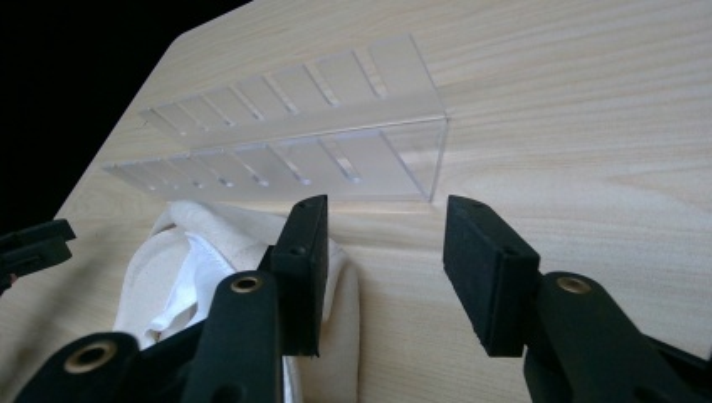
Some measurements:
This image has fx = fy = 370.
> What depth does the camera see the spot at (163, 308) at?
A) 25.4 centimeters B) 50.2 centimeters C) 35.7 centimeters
A
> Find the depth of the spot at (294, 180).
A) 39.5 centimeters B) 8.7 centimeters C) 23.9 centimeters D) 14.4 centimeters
C
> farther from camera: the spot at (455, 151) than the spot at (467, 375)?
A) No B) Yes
B
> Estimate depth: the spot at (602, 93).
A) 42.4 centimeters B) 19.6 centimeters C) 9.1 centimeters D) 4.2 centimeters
B
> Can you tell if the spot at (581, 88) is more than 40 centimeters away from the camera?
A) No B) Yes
A
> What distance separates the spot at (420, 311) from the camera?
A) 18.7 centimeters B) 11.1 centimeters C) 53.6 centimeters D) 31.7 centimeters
A
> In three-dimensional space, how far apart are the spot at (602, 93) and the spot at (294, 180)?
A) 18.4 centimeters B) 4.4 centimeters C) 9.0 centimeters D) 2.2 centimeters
A
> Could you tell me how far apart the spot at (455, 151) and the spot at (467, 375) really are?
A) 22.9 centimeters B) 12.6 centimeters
B
